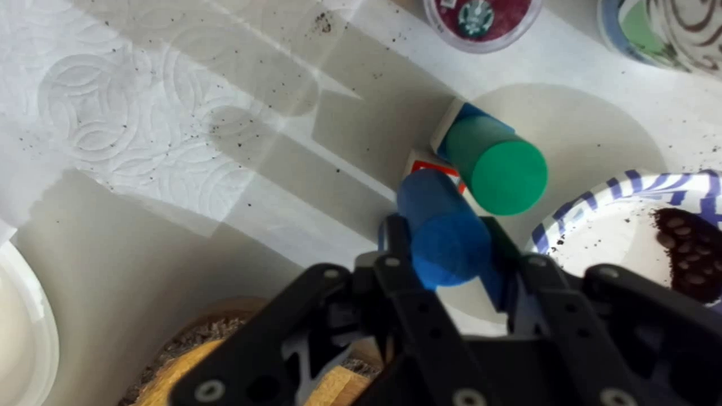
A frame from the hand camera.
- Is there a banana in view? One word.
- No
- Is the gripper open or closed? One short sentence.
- The gripper is partly open, with its fingers around a blue cylinder.
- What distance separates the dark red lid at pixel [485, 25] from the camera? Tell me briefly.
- Estimated at 0.171 m.
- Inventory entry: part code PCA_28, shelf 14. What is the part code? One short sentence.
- The part code is PCA_28.
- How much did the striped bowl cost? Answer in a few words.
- Can't tell from the photo.
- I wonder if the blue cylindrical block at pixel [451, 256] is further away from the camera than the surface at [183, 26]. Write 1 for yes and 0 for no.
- 0
